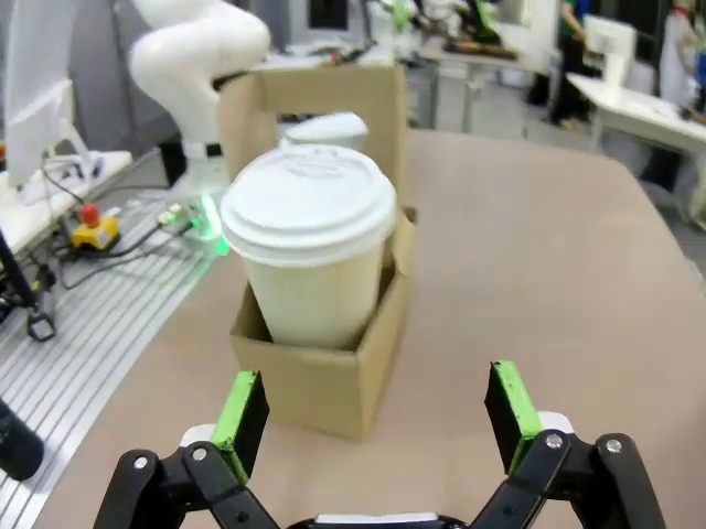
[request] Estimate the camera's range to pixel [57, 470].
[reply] Somewhere near 0.364 m.
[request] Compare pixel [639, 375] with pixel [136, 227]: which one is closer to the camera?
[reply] The closer one is pixel [639, 375].
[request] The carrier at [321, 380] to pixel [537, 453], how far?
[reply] My estimate is 0.159 m.
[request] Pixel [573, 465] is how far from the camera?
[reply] 0.083 m, roughly.
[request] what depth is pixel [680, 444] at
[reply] It's about 0.225 m away.
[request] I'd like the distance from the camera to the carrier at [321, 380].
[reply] Depth: 0.229 m.
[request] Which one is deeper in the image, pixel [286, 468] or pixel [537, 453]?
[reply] Pixel [286, 468].
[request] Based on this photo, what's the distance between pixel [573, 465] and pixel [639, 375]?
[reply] It's about 0.287 m.
